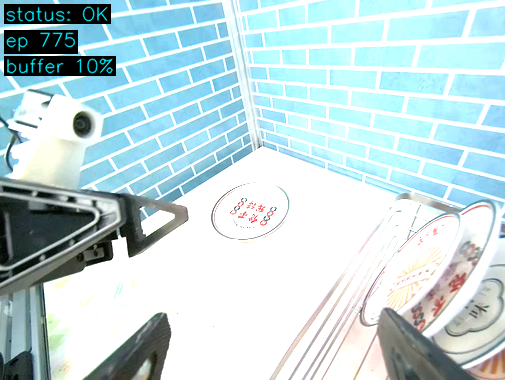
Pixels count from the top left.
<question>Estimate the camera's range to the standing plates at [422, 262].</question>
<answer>22.6 centimetres.</answer>
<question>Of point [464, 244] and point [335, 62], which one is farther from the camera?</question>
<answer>Point [335, 62].</answer>
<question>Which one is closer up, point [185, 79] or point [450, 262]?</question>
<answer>Point [450, 262].</answer>
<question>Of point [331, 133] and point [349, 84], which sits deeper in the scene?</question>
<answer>Point [331, 133].</answer>
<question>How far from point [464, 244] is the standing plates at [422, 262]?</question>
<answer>4.5 centimetres.</answer>
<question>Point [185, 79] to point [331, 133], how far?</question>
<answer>44.2 centimetres.</answer>
